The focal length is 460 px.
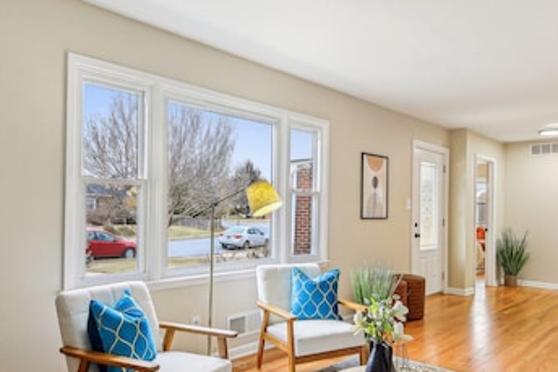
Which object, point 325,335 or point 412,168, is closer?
point 325,335

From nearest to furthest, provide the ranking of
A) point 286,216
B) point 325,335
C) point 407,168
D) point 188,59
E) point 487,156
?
point 325,335 < point 188,59 < point 286,216 < point 407,168 < point 487,156

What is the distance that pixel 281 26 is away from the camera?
130 inches

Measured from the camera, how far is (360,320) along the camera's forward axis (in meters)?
2.14

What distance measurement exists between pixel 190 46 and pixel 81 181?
132cm

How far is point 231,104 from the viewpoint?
12.8 feet

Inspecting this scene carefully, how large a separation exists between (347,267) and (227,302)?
5.38 ft

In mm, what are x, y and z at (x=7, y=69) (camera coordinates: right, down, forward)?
(-1483, -636, 2798)

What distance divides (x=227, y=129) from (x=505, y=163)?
573 cm

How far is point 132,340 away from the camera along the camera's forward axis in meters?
2.35

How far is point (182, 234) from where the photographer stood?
3608mm

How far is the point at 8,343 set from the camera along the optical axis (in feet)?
8.93

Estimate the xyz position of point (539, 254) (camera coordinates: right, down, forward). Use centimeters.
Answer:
(431, 112, 718)

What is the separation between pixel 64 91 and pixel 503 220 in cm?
702

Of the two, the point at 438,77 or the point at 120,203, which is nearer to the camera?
the point at 120,203

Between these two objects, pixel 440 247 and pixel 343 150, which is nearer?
pixel 343 150

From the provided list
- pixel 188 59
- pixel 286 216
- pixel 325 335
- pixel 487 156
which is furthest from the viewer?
pixel 487 156

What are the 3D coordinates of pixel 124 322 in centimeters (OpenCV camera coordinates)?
(-75, 68, 235)

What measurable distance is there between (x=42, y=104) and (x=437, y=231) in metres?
5.24

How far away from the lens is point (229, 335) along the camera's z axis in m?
2.73

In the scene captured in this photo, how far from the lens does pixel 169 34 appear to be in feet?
11.6

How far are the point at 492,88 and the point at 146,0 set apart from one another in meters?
3.30

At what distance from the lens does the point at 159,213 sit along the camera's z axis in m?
3.42
